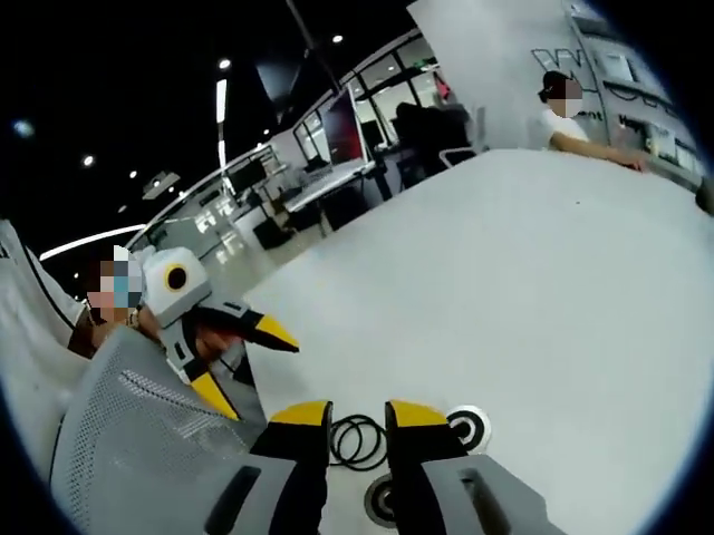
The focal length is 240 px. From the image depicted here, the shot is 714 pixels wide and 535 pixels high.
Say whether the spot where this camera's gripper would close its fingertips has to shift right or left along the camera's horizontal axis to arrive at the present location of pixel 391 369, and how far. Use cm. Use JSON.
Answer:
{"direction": "right", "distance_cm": 2.6}

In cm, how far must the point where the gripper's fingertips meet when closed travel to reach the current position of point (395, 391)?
7.6

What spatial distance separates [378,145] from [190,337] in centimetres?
273.5

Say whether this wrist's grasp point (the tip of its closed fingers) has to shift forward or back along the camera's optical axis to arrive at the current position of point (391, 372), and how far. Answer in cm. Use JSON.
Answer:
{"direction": "forward", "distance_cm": 8.2}

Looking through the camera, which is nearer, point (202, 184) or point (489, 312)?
point (489, 312)

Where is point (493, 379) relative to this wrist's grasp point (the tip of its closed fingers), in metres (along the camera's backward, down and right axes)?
(-0.033, 0.016, 0.105)

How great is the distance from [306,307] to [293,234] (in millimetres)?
3390

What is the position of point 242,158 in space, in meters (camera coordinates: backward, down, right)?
(-3.892, -2.549, -2.368)

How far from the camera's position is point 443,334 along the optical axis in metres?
0.22

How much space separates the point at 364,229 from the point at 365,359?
352mm

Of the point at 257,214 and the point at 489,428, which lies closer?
the point at 489,428

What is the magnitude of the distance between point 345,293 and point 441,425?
0.28 meters

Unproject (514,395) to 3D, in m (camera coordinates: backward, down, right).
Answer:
(-0.139, 0.086, 0.120)

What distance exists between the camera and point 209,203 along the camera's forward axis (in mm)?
3875

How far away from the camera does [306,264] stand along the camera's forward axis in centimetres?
48.7

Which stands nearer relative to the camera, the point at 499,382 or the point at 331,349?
the point at 499,382

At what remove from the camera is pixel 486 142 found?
1.51 metres

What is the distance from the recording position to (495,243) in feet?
0.97

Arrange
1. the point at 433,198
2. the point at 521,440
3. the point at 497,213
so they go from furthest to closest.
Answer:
the point at 433,198, the point at 497,213, the point at 521,440

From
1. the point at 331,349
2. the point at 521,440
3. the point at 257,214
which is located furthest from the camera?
the point at 257,214

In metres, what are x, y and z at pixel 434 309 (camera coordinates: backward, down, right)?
(-0.250, 0.028, 0.083)

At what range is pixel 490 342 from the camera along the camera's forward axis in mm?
187

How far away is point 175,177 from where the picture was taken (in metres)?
3.17

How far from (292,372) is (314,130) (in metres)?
5.04

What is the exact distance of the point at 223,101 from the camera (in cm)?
210.4

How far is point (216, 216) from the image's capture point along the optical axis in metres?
4.00

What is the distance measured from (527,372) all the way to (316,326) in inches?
9.91
